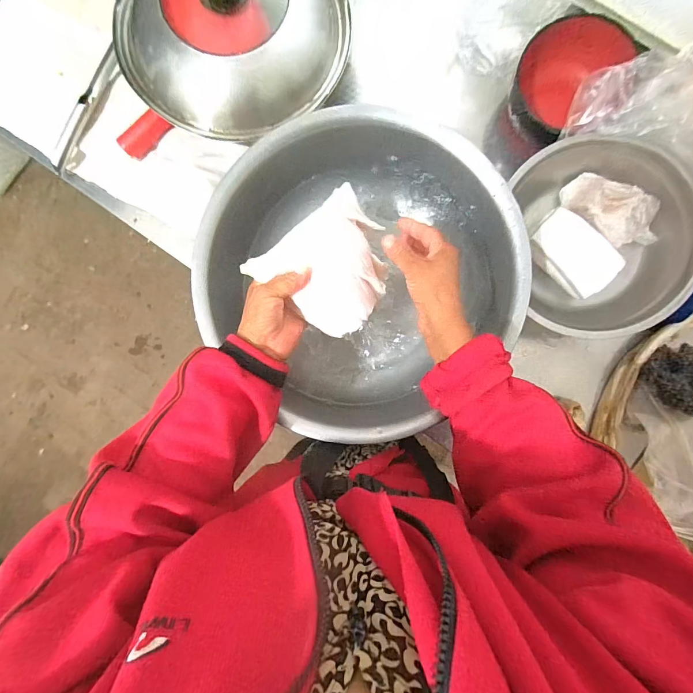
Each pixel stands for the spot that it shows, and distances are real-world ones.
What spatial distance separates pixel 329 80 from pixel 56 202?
155.4 centimetres

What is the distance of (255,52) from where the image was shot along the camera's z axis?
0.445 m

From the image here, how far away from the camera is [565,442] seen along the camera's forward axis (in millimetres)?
291

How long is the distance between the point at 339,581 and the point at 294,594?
0.050 m

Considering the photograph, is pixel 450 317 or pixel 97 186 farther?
pixel 97 186

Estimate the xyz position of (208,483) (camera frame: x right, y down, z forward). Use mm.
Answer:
(-130, 130, 329)

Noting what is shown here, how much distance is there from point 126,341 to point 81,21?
108.7cm

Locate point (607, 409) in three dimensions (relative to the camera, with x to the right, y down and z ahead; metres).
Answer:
(0.367, 0.089, 0.487)

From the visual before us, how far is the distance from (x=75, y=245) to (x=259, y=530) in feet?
5.449

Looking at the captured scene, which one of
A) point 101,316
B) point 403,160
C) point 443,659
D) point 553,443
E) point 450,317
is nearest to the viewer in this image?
point 443,659

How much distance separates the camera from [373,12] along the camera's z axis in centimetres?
53.9

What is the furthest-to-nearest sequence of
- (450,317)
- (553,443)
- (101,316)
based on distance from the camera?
(101,316) > (450,317) > (553,443)

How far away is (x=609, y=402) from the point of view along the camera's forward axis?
48.8cm

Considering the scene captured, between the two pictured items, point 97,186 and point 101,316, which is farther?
point 101,316

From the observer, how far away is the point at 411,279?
1.185ft

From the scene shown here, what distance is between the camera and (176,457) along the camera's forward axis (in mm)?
318

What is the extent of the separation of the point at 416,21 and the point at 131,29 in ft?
1.326

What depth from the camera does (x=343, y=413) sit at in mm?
494

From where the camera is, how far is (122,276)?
140.4 centimetres

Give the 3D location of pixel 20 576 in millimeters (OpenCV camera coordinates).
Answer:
(-240, 170, 256)

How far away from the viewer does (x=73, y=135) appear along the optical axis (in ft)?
1.810

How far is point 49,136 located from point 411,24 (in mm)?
590

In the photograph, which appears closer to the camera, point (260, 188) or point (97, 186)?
point (260, 188)
